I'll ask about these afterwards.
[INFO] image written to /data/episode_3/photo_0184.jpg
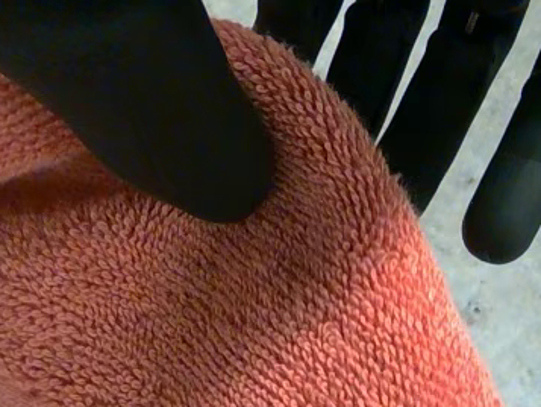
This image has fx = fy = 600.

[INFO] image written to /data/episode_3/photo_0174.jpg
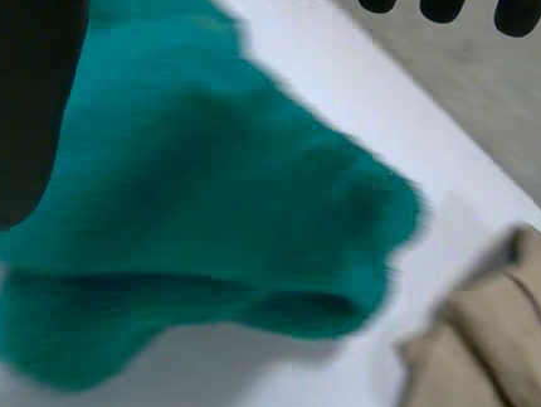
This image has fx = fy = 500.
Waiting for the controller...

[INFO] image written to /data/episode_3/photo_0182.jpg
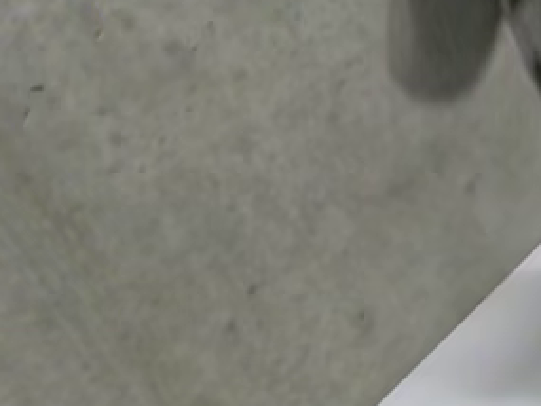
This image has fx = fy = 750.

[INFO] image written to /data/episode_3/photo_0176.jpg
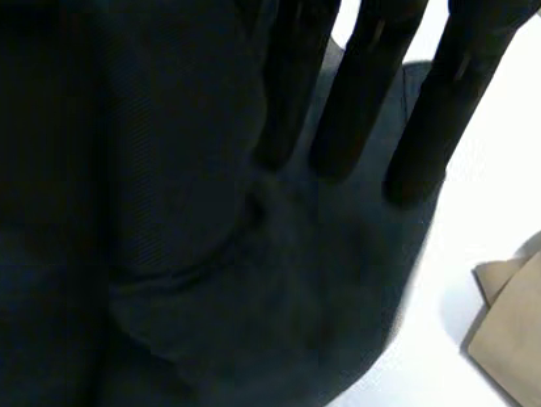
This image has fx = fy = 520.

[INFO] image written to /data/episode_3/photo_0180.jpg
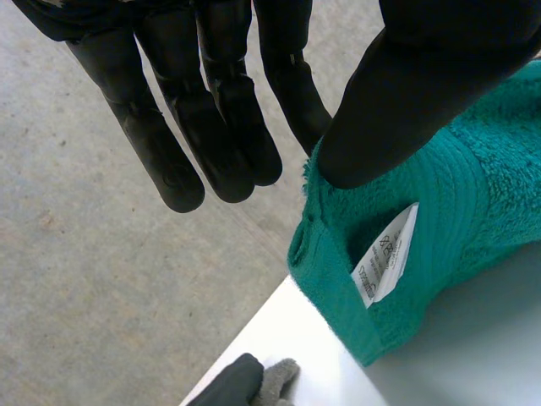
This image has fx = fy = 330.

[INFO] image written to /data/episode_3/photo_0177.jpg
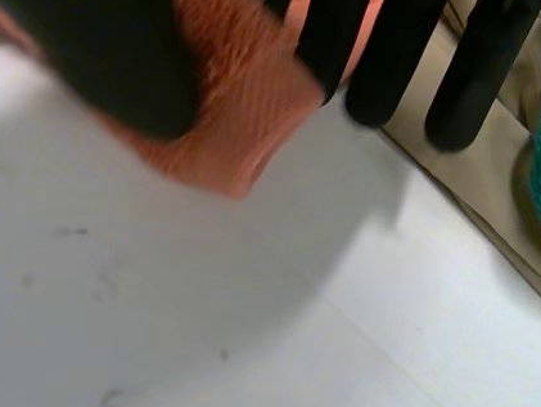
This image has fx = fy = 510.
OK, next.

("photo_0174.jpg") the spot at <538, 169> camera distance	24.1 inches
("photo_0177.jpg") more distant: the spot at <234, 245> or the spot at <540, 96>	the spot at <540, 96>
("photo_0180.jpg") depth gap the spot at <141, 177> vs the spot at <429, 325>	12.4 inches
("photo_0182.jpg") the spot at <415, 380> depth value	29.0 inches
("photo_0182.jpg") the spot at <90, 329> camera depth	26.0 inches
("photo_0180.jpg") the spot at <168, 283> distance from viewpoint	25.0 inches
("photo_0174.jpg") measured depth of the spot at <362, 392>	10.4 inches
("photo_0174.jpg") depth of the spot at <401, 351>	11.7 inches
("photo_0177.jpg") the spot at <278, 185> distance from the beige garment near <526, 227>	3.6 inches
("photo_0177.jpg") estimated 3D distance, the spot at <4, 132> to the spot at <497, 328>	5.9 inches
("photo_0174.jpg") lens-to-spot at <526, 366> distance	11.1 inches
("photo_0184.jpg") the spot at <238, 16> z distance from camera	29.7 inches
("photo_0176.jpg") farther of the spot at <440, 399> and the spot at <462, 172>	the spot at <462, 172>
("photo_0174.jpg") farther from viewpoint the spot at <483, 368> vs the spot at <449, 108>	the spot at <449, 108>
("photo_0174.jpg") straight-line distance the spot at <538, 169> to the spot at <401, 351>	16.9 inches
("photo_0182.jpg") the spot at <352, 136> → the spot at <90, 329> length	12.5 inches
